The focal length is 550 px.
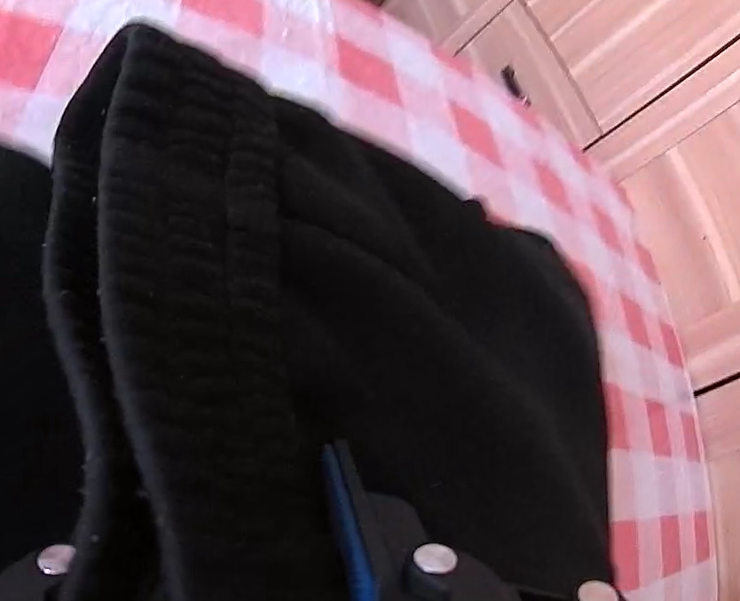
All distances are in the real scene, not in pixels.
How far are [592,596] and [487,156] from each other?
40.2 centimetres

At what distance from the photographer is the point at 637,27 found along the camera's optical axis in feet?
2.345

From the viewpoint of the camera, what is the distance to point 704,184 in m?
0.624

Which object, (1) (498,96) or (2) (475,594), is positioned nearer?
(2) (475,594)

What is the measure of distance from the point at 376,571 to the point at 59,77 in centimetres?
24.2

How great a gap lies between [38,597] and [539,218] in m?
0.450

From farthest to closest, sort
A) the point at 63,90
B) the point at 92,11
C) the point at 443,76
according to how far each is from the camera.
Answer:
the point at 443,76 → the point at 92,11 → the point at 63,90

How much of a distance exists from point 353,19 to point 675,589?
0.562 m

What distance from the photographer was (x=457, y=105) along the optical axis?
0.446 meters

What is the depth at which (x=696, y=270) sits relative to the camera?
62.2cm

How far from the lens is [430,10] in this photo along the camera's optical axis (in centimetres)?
113.5

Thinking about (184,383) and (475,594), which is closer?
(475,594)

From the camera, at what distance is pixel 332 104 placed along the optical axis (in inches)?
12.95

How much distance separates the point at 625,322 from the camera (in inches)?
19.39

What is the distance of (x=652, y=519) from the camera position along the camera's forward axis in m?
0.395

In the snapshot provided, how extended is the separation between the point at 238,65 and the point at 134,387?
0.251 m

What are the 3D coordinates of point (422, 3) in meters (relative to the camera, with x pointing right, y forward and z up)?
(0.155, 1.164, 0.694)

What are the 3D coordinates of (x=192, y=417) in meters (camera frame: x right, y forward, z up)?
(-0.033, 0.097, -0.022)

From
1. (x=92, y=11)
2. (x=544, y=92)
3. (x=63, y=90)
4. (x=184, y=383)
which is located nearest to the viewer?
(x=184, y=383)

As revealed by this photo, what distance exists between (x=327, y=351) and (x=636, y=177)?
2.327 feet

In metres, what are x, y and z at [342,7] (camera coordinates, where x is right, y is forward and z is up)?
(-0.012, 0.403, 0.237)

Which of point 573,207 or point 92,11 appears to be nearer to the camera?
point 92,11

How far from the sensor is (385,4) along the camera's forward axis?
1.287m
